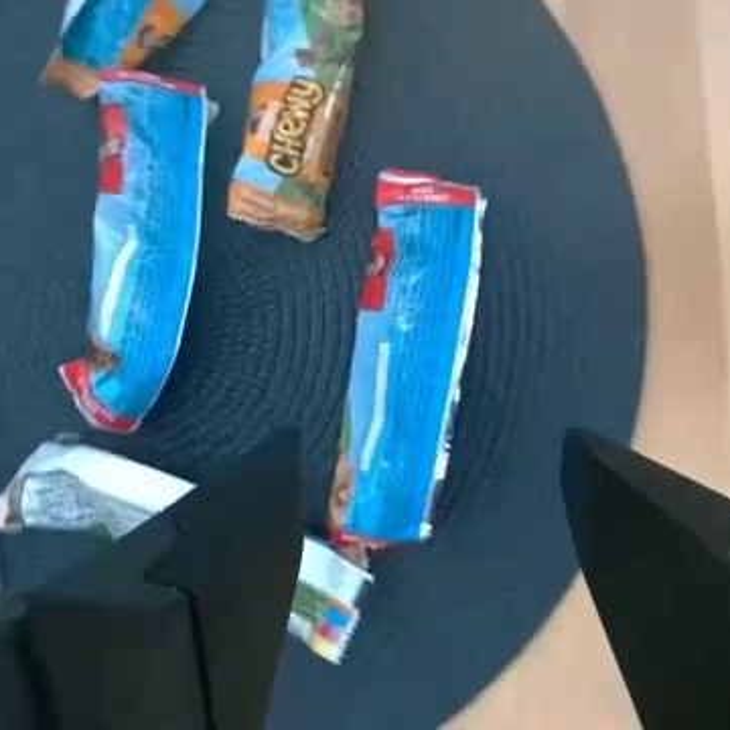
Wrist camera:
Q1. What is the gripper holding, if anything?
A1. Nothing; it looks open and empty.

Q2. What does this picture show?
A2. Several wrapped snack bars lie on a dark round woven mat on a light wooden surface, with black gripper fingers in the foreground.

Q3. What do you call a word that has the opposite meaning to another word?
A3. It is called an antonym.

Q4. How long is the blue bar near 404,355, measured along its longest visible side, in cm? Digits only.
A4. 12.7

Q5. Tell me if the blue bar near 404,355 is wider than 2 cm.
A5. Yes.

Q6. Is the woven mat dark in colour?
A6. Yes, the mat is dark.

